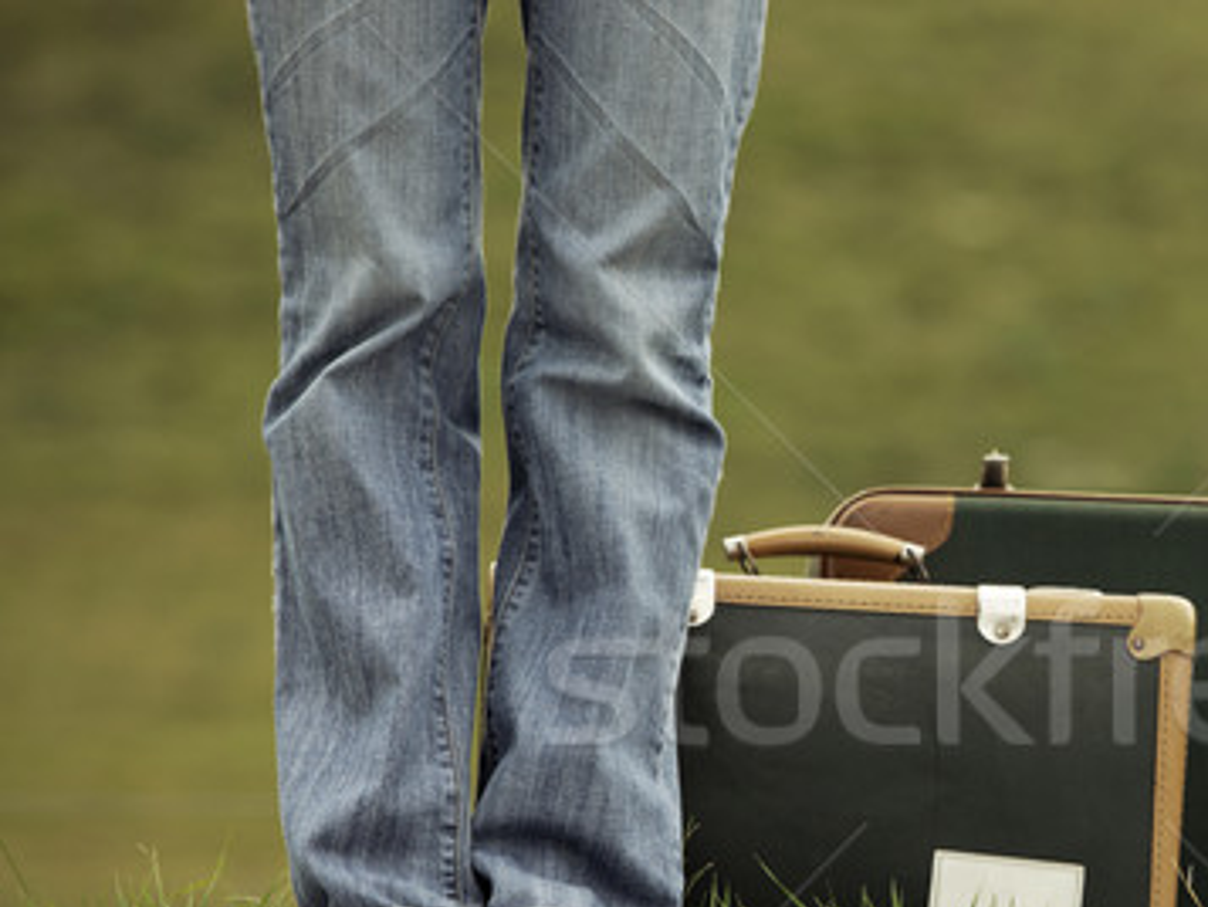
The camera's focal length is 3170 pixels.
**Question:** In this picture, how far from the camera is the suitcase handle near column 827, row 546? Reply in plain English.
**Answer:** Roughly 223 centimetres.

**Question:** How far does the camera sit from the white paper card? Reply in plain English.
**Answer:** Its depth is about 206 centimetres.

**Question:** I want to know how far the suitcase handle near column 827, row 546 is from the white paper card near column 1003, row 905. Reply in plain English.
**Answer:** I'd say 32 centimetres.

